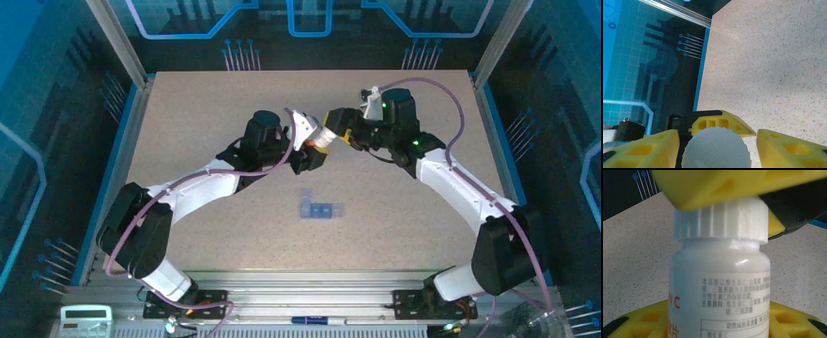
Could you work out the full three-part move from my fingertips to the cap at pixel (715, 148)?
left: 0.2 cm, down: 0.2 cm, back: 0.9 cm

